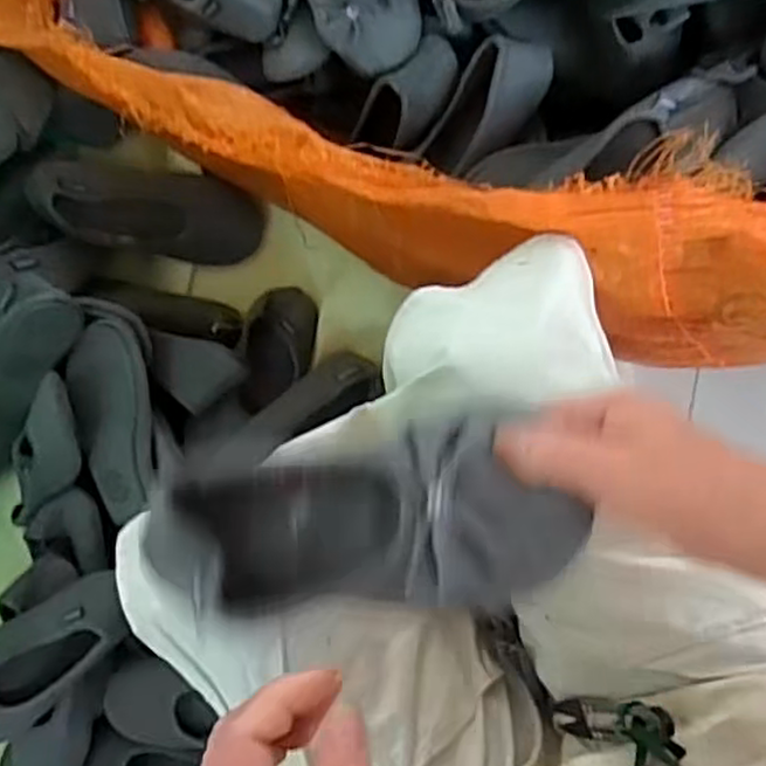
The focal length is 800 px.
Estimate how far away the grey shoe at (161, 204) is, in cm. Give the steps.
Edges: (27, 187), (265, 233)
Real span across the view ≈ 27.2 cm
Span in pixels = √((265 − 27)² + (233 − 187)²) = 242 px
Depth = focal length × real span / span in pixels = 800 × 27.2 / 242 = 89.9 cm
